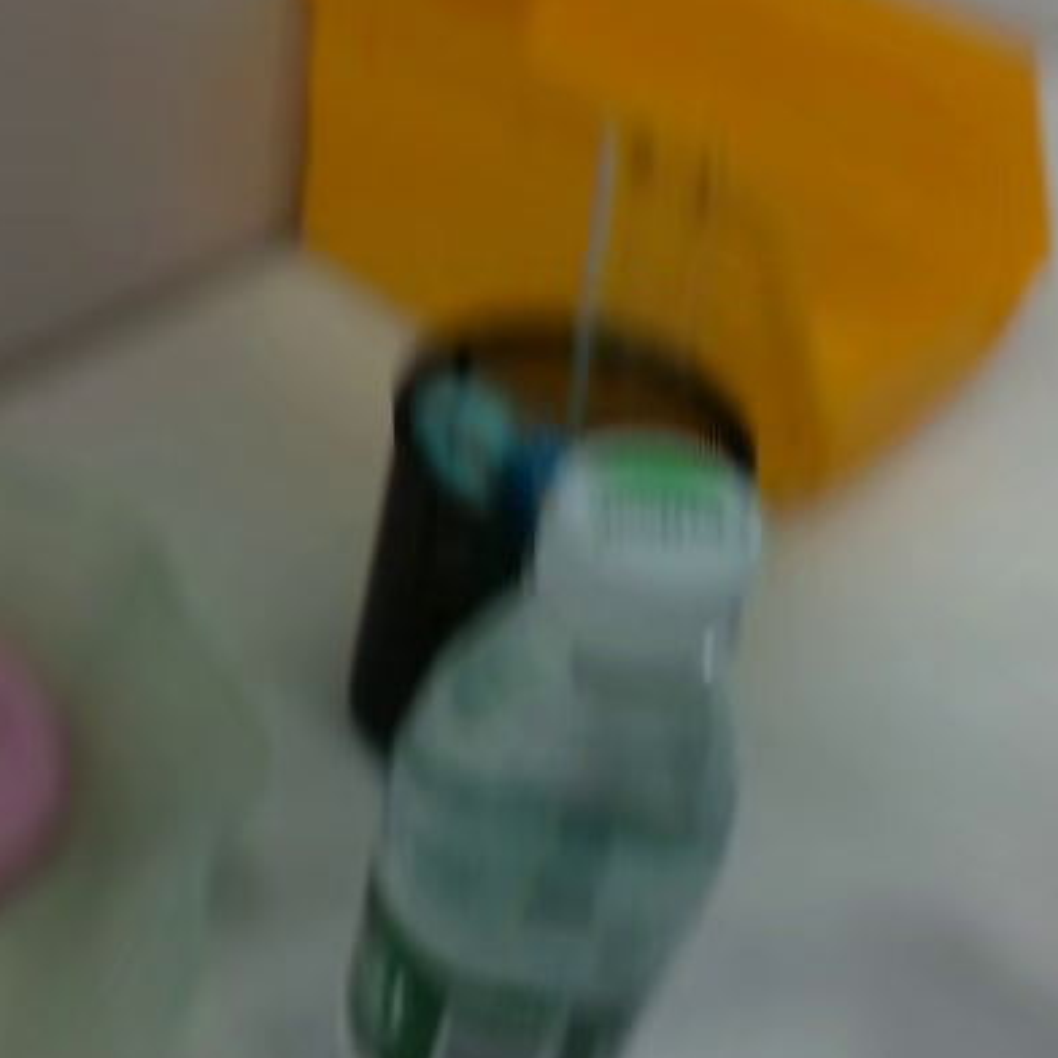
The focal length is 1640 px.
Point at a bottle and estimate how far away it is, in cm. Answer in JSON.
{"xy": [562, 757], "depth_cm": 25.0}
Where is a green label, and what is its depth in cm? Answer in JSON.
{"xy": [489, 1053], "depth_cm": 30.4}
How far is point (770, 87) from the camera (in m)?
0.559
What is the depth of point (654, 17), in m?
0.574
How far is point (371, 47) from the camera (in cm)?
50.0
